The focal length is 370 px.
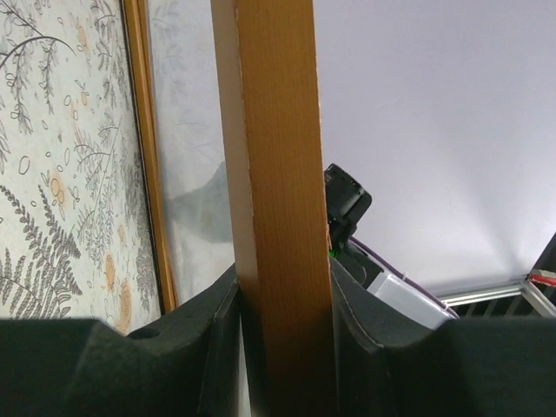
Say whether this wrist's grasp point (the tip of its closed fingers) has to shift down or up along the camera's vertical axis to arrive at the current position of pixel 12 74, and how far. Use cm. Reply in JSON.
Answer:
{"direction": "up", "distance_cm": 7.1}

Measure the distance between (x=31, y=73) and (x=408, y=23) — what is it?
0.58m

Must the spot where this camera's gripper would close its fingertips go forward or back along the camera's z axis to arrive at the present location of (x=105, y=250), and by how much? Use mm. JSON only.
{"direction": "forward", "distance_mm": 86}

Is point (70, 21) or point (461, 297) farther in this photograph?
point (461, 297)

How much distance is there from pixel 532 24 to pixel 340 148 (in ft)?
1.27

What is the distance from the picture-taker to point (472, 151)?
75.0 centimetres

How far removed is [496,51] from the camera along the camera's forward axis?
636mm

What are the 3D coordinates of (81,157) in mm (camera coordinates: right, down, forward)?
(-108, -28, 209)

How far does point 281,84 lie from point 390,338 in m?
0.06

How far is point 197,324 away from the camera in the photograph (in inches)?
3.11

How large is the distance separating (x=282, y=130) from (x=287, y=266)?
0.112 ft

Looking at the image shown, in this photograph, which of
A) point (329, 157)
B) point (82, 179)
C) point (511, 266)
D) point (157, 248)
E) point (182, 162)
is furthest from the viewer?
point (511, 266)

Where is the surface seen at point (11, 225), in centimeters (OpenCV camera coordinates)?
(-9.3, 0.6, 13.3)

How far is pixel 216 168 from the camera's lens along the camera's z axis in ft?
2.16

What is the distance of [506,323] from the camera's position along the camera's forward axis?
0.108 feet

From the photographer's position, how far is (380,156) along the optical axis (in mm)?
722

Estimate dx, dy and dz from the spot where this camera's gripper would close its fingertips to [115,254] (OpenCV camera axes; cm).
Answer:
(-11.4, 1.1, 10.8)

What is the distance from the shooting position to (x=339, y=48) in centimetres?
59.1

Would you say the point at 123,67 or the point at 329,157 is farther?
the point at 329,157

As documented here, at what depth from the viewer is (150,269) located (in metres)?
0.37

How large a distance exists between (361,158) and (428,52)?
0.21m

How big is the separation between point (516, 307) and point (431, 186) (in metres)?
2.04

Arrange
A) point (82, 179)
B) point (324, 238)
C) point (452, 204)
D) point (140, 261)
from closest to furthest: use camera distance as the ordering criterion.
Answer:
point (324, 238) → point (82, 179) → point (140, 261) → point (452, 204)

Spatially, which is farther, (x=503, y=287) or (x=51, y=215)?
(x=503, y=287)

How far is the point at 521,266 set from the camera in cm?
100.1

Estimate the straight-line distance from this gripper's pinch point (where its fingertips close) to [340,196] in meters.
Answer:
0.33

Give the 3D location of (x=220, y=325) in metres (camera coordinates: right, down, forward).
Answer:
(-0.012, 0.025, 0.079)
